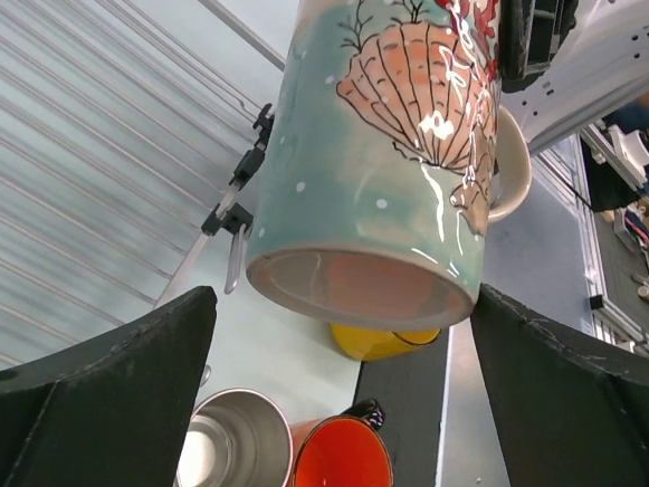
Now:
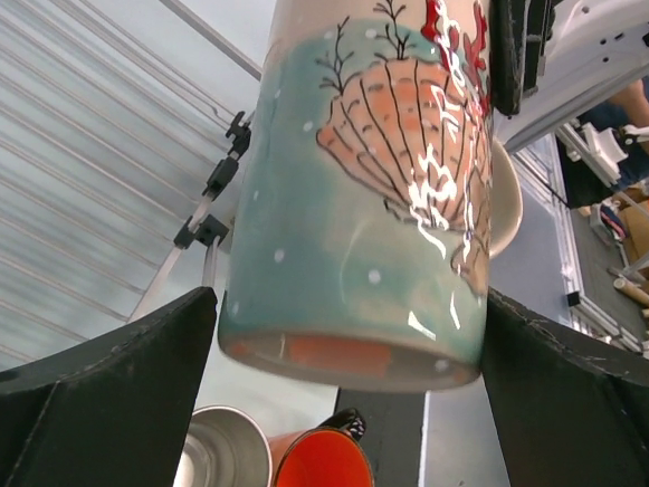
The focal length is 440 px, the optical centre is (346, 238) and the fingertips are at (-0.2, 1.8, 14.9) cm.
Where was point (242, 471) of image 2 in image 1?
[263, 455]
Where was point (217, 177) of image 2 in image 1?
[244, 166]
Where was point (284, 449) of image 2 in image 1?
[304, 435]
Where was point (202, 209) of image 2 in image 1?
[229, 197]
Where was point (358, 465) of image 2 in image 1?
[376, 453]
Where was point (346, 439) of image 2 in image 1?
[366, 428]
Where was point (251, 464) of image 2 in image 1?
[272, 447]
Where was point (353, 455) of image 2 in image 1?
[372, 443]
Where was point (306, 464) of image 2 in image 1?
[325, 451]
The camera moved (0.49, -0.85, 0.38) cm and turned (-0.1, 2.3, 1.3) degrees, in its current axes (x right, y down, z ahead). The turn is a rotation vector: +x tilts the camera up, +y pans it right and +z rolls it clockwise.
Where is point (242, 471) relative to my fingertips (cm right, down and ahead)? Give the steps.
Same point in image 1: (263, 455)
Lens distortion: small, but the point shifts too little to triangulate reliably
Depth ≈ 29.8 cm
Right of the camera ≈ -7.1 cm
Down from the camera ≈ 16.1 cm
From the fingertips = (right, down, depth) - fingertips = (-7.1, 16.1, 29.8) - (-0.2, 1.8, 14.9) = (-6.9, 14.3, 14.9) cm
Would the fingertips close on that exact spot? no
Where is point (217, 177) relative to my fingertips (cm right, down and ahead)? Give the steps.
Same point in image 1: (244, 166)
Lens distortion: small
With the camera's turn undone = (244, 166) rotated by (0.1, -2.3, -1.3) degrees = (224, 167)
Parallax in y = 167 - 177 = -10 px
Pixels from centre = 167 - 238 = -71 px
Depth = (focal length · move down - pixels from centre · move ahead) / parallax = (440 · (-0.85) - (-71) · 0.38) / (-10) = (-374 - (-26.98)) / (-10) = -347.02 / (-10) = 34.7 cm
Right of the camera = (x - centre x) · depth / focal length = (217 - 346) · 34.7 / 440 = -10.2 cm
Down from the camera = (y - centre y) · depth / focal length = (177 - 238) · 34.7 / 440 = -4.8 cm
From the fingertips = (right, down, depth) - fingertips = (-10.2, -4.8, 34.7) - (-0.2, 1.8, 14.9) = (-10.0, -6.6, 19.8) cm
Would the fingertips close on that exact spot? no
